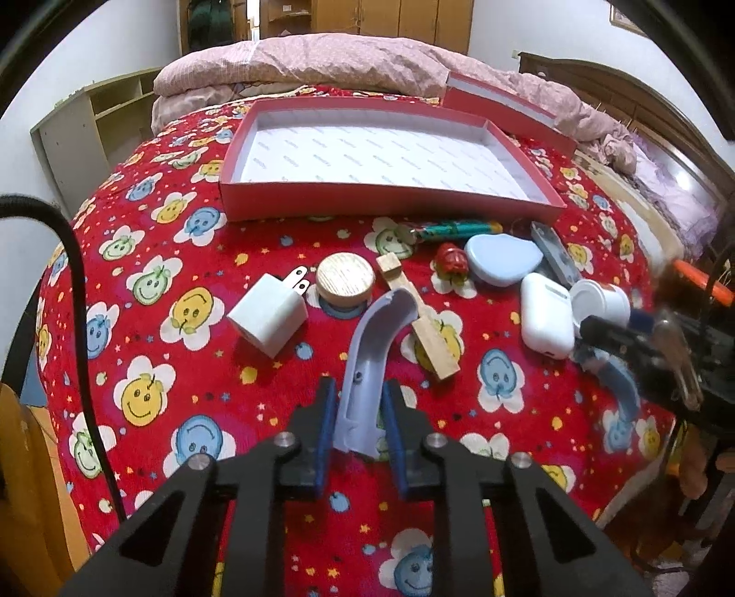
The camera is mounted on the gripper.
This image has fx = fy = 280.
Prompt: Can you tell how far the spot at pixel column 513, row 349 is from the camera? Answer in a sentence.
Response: Relative to the camera, the spot at pixel column 513, row 349 sits at a depth of 14.9 centimetres.

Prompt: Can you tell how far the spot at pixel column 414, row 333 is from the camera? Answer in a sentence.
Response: Relative to the camera, the spot at pixel column 414, row 333 sits at a depth of 13.8 centimetres.

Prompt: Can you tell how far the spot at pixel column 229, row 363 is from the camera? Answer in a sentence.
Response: Relative to the camera, the spot at pixel column 229, row 363 sits at a depth of 12.9 centimetres.

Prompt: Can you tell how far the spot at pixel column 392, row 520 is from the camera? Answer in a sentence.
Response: Relative to the camera, the spot at pixel column 392, row 520 sits at a depth of 9.8 centimetres.

